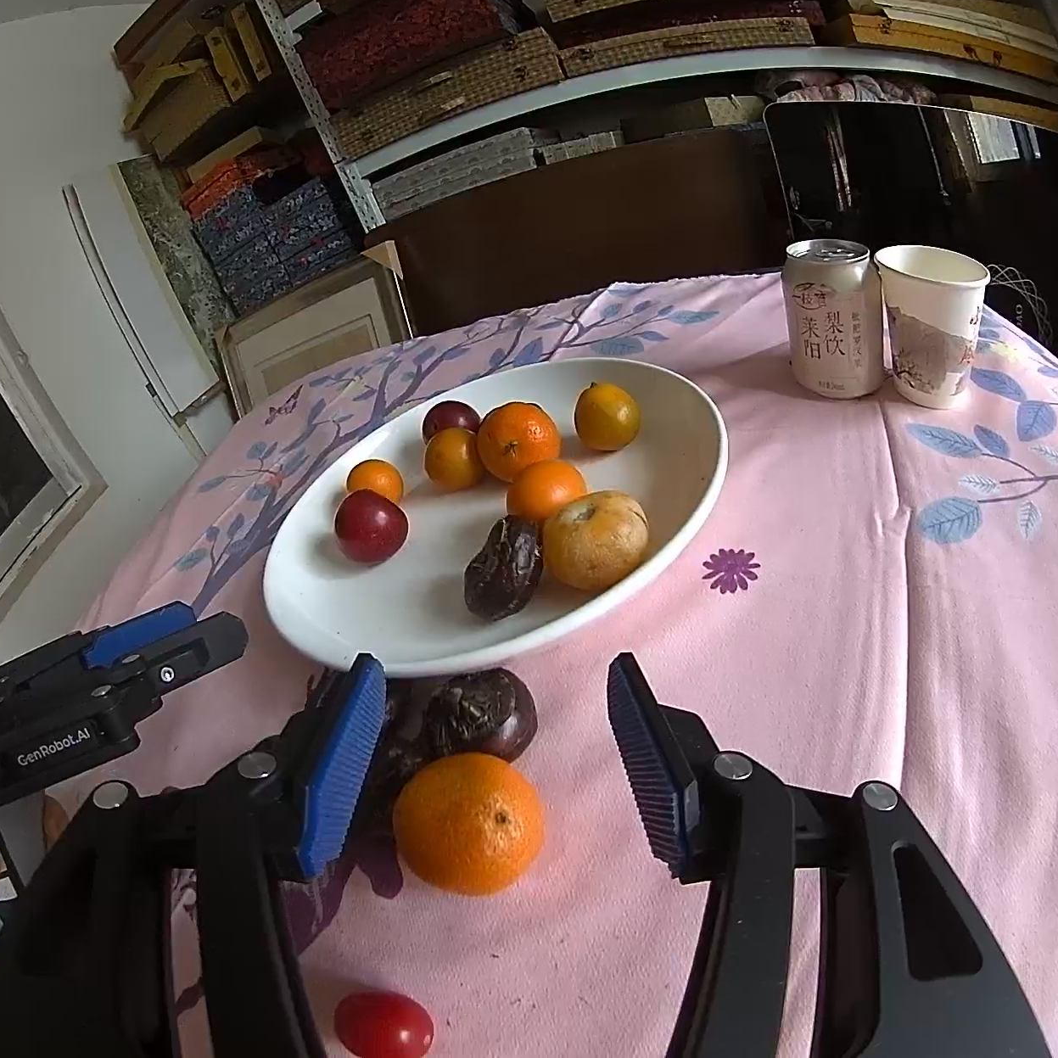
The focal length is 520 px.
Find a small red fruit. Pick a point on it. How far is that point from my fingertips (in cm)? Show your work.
Where the fingertips would meet: pixel (502, 678), depth ≈ 12.9 cm
Small red fruit: pixel (369, 523), depth ≈ 26.7 cm
Ahead = object depth - fingertip depth = 26.7 - 12.9 = 13.8 cm
Right of the fingertips ≈ -6.8 cm
Down from the fingertips ≈ -4.2 cm
Total distance = sqrt(ahead^2 + right^2 + down^2) = sqrt(13.8^2 + (-6.8)^2 + (-4.2)^2) = 15.9 cm
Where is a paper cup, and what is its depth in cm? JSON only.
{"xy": [930, 344], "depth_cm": 19.7}
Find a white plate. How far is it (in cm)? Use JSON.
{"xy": [402, 612], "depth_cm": 24.9}
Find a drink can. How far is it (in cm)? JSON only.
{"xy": [831, 286], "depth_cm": 22.1}
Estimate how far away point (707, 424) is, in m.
0.236
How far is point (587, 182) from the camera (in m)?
0.874
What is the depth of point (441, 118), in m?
0.844
